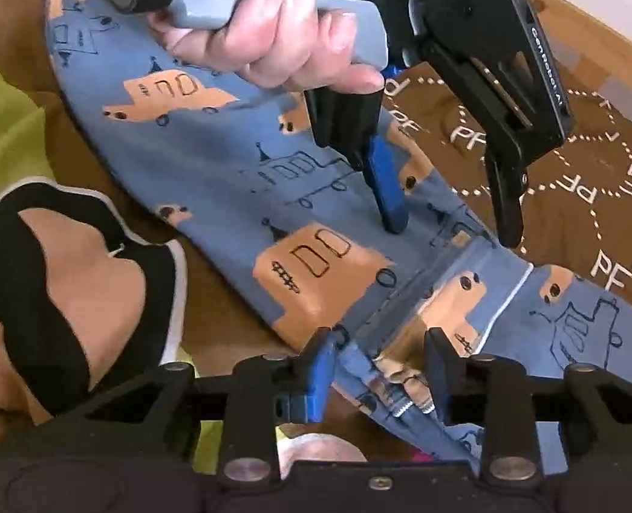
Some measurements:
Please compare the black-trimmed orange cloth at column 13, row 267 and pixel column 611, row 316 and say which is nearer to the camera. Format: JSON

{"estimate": "black-trimmed orange cloth at column 13, row 267"}

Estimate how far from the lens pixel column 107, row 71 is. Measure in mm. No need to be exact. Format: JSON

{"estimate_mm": 256}

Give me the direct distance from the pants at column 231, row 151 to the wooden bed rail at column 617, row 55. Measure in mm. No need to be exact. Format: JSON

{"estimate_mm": 511}

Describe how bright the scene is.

Well lit

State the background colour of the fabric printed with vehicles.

Blue

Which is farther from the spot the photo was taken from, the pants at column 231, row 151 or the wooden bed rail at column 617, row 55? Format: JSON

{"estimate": "wooden bed rail"}

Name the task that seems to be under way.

Handling or folding clothes with grippers

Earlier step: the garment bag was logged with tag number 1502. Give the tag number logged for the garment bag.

The garment bag's tag number was 1502.

